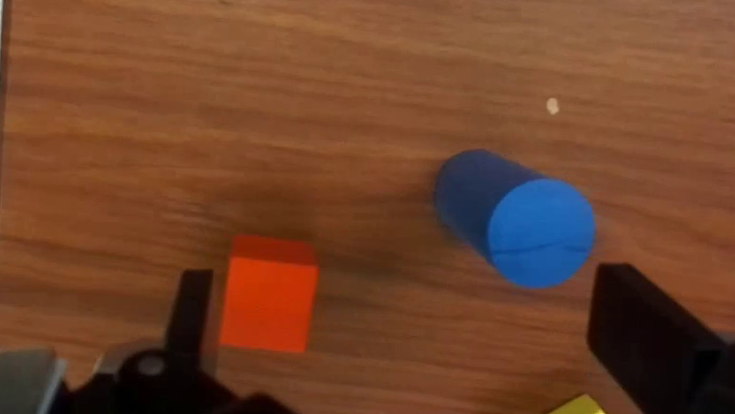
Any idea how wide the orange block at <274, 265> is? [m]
Around 0.028m across.
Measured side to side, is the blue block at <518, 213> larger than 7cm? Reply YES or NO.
NO
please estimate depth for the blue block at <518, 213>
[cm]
Its depth is about 18.2cm.
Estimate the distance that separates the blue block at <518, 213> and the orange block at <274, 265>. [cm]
My estimate is 7.7cm.
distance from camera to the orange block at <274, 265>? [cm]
22.0cm from the camera.
